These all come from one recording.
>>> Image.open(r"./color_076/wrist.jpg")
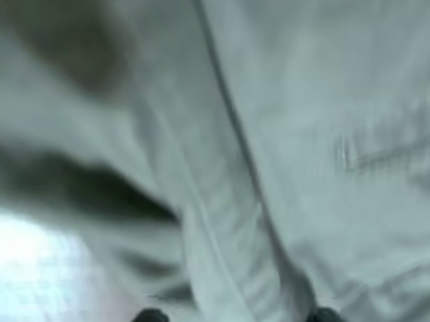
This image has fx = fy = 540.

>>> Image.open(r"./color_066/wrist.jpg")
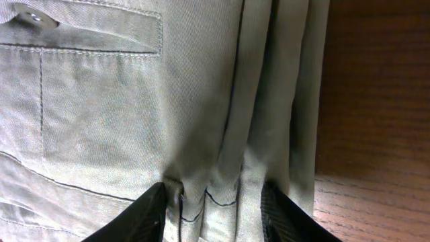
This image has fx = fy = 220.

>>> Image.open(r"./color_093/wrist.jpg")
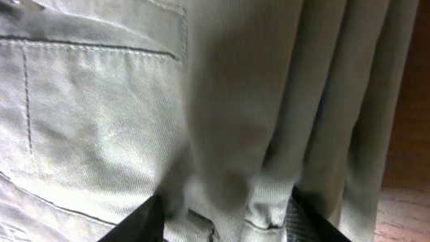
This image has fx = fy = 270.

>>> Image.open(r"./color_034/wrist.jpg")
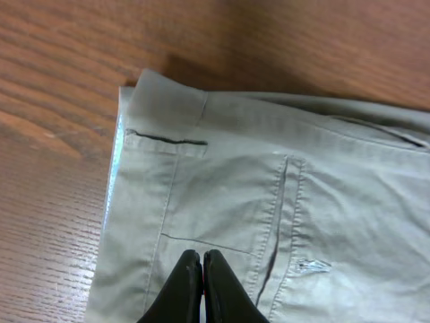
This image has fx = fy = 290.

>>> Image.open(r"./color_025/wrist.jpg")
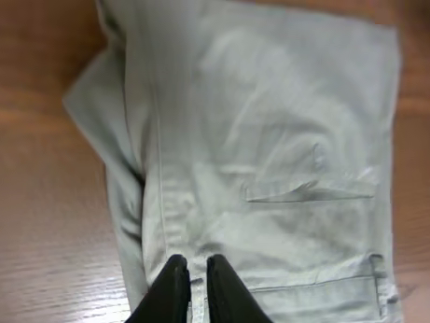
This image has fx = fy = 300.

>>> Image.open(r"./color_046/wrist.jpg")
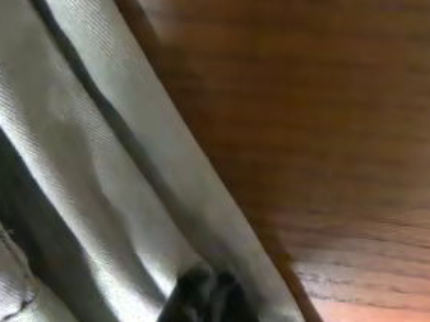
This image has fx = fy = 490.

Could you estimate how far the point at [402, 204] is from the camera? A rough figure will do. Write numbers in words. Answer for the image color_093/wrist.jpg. Eight centimetres
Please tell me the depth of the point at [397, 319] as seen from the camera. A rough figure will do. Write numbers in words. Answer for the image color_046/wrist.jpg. Ten centimetres
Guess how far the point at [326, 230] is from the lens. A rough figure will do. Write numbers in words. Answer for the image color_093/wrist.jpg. Seven centimetres
